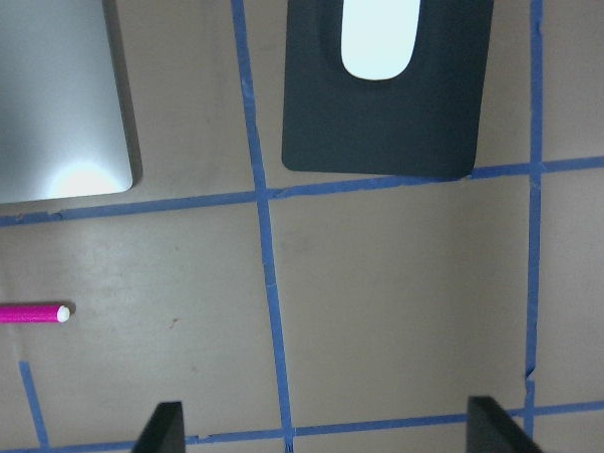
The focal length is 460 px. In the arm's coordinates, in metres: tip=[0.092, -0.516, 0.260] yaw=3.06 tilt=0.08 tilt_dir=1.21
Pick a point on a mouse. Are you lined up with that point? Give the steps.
Mouse: pixel (378, 27)
Going straight down, the gripper lands at: (308, 255)
Offset right in the picture ≈ 0.059 m
Offset up in the picture ≈ 0.190 m
Picture right, in the arm's axes = (cos(yaw), sin(yaw)) = (cos(3.06), sin(3.06)) = (-0.997, 0.082)
Picture up, in the arm's axes = (-sin(yaw), cos(yaw)) = (-0.082, -0.997)
Move = offset right · picture right + offset up · picture up = 0.059 · (-0.997, 0.082) + 0.190 · (-0.082, -0.997) = (-0.074, -0.185) m
Target = tip + move = (0.092, -0.516) + (-0.074, -0.185) = (0.018, -0.701) m
Distance to move = √((-0.074)² + (-0.185)²) = 0.199 m
Lined up (within 0.02 m)? 0.199 ≥ 0.02, so no
